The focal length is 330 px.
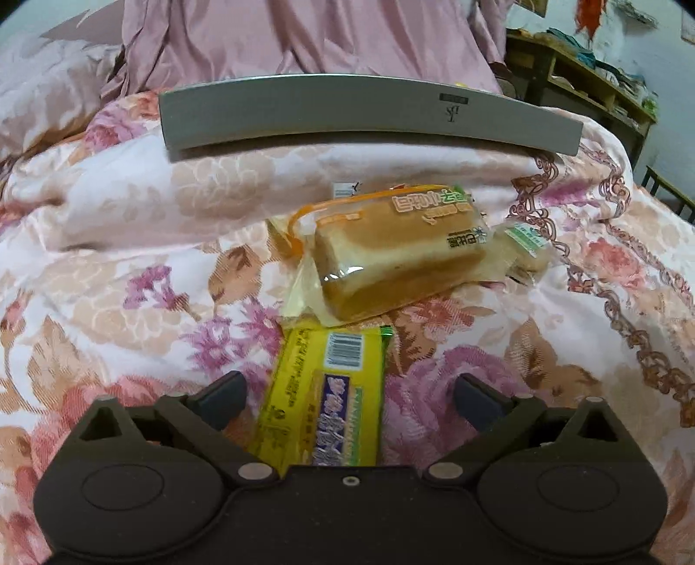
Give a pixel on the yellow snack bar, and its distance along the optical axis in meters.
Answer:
[324,400], 0.132 meters

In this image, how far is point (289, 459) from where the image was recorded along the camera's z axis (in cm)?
11.2

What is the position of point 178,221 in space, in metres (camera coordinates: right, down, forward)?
(-0.109, -0.050, 0.181)

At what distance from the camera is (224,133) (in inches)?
6.33

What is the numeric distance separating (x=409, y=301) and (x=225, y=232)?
4.78 inches

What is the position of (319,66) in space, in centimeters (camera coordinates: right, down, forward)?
(-7.8, -56.4, 63.7)

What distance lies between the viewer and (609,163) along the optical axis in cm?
30.1

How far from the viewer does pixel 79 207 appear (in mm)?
152

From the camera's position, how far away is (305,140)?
0.186 meters

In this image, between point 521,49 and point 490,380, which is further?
point 521,49

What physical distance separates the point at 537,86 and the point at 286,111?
49.05 inches

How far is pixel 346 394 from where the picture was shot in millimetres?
135

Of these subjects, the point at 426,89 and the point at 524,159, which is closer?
the point at 426,89

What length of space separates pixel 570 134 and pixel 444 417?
277 millimetres

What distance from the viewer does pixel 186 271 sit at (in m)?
0.166

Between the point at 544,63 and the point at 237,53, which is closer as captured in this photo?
the point at 237,53

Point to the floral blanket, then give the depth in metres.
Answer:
[131, 277], 0.158 metres

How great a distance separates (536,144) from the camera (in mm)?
222

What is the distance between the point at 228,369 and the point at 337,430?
0.194ft
